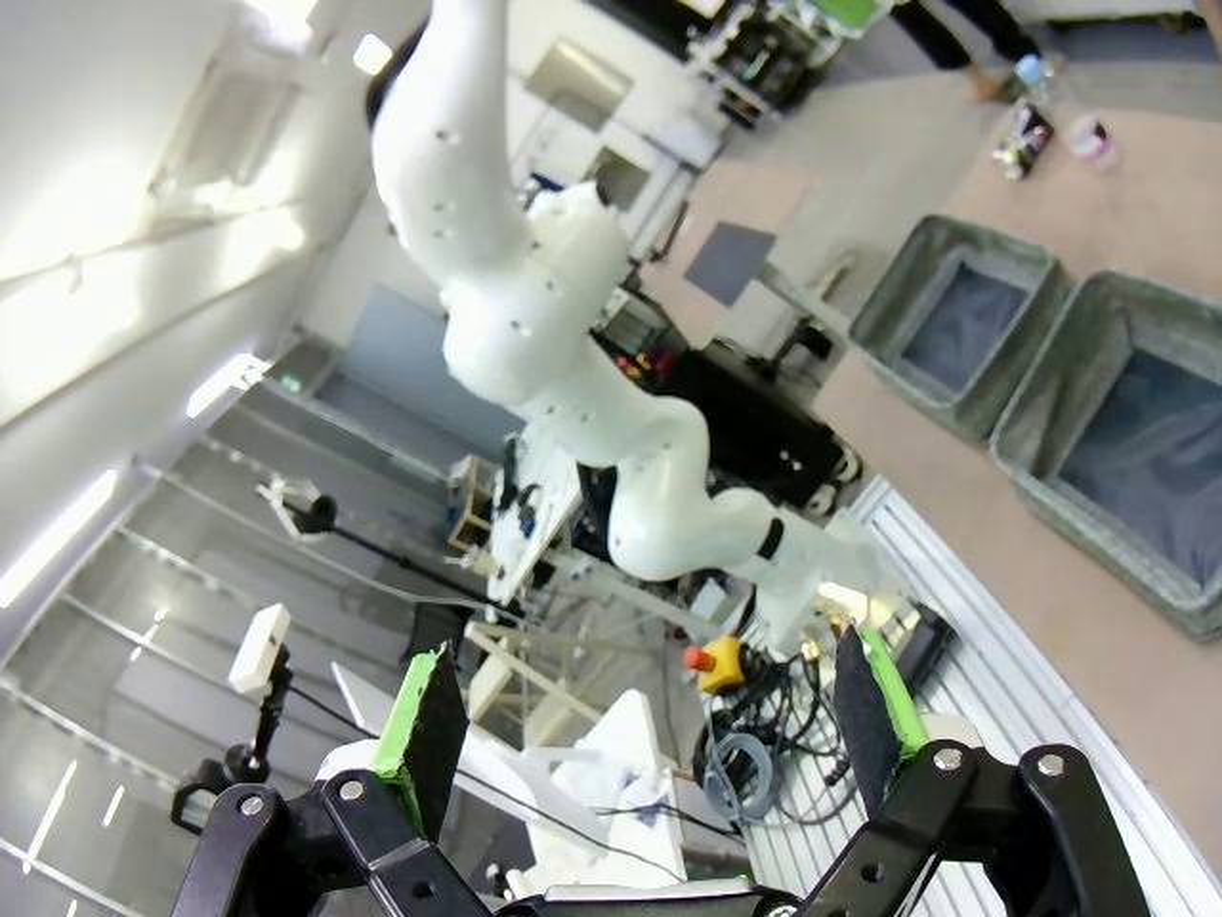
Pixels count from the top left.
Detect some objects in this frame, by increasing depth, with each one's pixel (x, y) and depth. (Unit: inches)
1. gray plastic bin: [1112, 436]; 20.9 in
2. clear plastic bottle: [1072, 119]; 24.8 in
3. gray plastic bin: [957, 319]; 31.8 in
4. white table: [569, 784]; 42.7 in
5. white table: [541, 463]; 99.9 in

